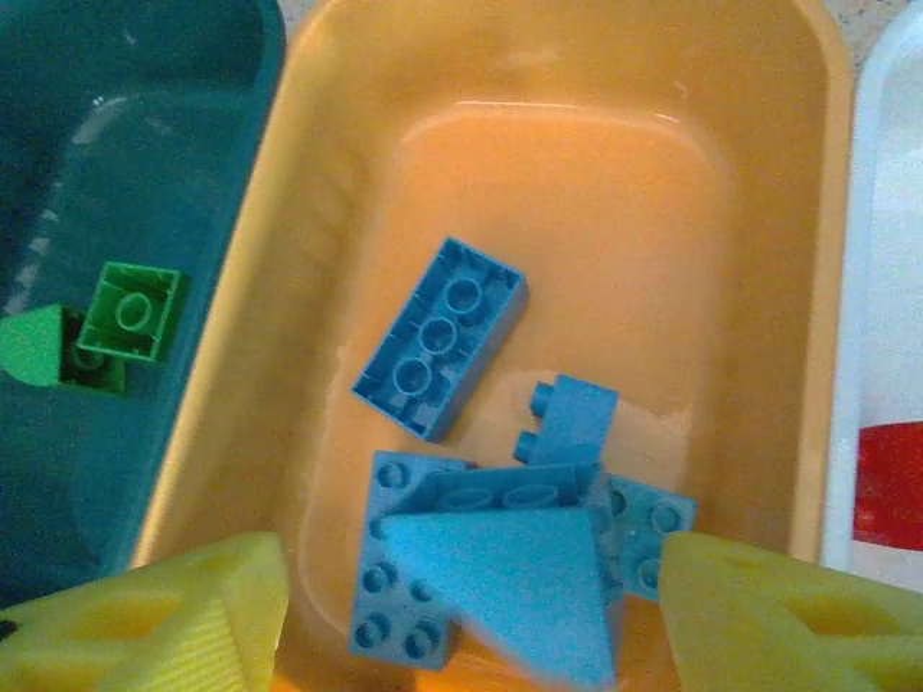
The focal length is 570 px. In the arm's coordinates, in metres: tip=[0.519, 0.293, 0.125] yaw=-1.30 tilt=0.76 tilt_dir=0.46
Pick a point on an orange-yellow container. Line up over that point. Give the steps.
Orange-yellow container: pixel (642, 152)
Spot straight below the gripper: (523, 538)
Offset right in the picture ≈ 0.051 m
Offset up in the picture ≈ 0.142 m
Picture right, in the arm's axes = (cos(yaw), sin(yaw)) = (cos(-1.30), sin(-1.30)) = (0.267, -0.964)
Picture up, in the arm's axes = (-sin(yaw), cos(yaw)) = (0.964, 0.267)
Move = offset right * picture right + offset up * picture up = 0.051 * (0.267, -0.964) + 0.142 * (0.964, 0.267) = (0.151, -0.011) m
New position = tip + move = (0.519, 0.293) + (0.151, -0.011) = (0.670, 0.282) m
Length of the move = sqrt(0.151^2 + (-0.011)^2) = 0.151 m
Lined up already (within 0.02 m)? 0.151 >= 0.02, so no
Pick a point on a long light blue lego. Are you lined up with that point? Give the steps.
Long light blue lego: pixel (466, 303)
Spot straight below the gripper: (523, 538)
Offset right in the picture ≈ -0.016 m
Offset up in the picture ≈ 0.078 m
Picture right, in the arm's axes = (cos(yaw), sin(yaw)) = (cos(-1.30), sin(-1.30)) = (0.267, -0.964)
Picture up, in the arm's axes = (-sin(yaw), cos(yaw)) = (0.964, 0.267)
Move = offset right * picture right + offset up * picture up = -0.016 * (0.267, -0.964) + 0.078 * (0.964, 0.267) = (0.071, 0.036) m
New position = tip + move = (0.519, 0.293) + (0.071, 0.036) = (0.590, 0.329) m
Length of the move = sqrt(0.071^2 + 0.036^2) = 0.080 m
Lined up (within 0.02 m)? 0.080 >= 0.02, so no
